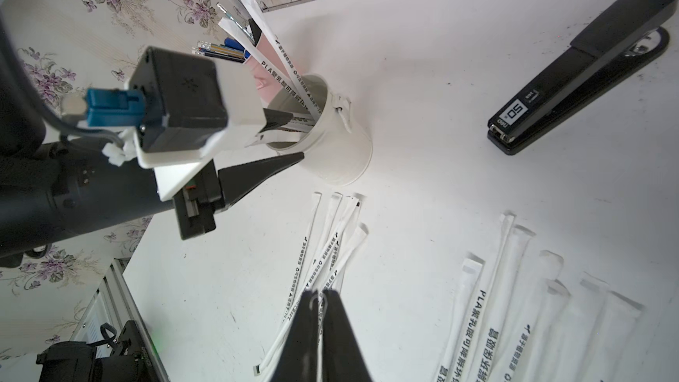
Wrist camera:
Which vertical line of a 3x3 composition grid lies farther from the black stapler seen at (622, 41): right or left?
left
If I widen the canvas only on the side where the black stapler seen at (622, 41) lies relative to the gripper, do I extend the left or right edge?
right
